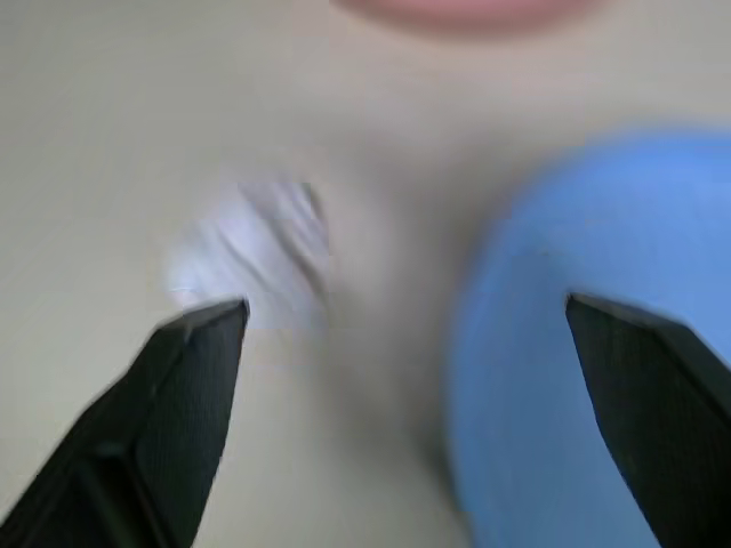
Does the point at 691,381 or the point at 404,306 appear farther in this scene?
the point at 404,306

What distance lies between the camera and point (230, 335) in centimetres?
9.1

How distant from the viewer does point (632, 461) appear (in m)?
0.078

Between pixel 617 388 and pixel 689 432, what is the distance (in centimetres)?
1.7

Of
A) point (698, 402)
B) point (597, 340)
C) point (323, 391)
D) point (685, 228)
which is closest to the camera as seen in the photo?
point (698, 402)

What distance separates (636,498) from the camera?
0.076 meters

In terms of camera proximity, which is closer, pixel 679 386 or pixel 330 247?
pixel 679 386

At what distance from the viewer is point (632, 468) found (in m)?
0.077

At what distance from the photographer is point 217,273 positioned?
14.0 cm

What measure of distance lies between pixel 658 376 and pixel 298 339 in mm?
93

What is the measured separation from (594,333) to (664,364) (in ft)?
0.067

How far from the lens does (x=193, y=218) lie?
14.6 cm

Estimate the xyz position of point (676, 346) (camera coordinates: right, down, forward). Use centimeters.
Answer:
(4.8, 1.1, 6.9)

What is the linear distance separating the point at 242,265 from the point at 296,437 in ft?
0.181

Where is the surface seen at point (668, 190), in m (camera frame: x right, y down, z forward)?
(0.115, -0.031, 0.169)

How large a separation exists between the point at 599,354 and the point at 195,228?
0.387ft

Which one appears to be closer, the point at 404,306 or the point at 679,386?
the point at 679,386

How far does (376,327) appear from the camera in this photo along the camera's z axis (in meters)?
0.141

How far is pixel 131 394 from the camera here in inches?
2.43

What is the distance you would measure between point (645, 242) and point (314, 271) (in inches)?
4.60

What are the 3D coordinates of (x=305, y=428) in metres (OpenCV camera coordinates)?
(-0.015, 0.043, 0.123)

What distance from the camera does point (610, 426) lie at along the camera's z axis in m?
0.084

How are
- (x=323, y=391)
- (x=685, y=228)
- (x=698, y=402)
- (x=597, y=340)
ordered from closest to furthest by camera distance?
(x=698, y=402)
(x=597, y=340)
(x=323, y=391)
(x=685, y=228)
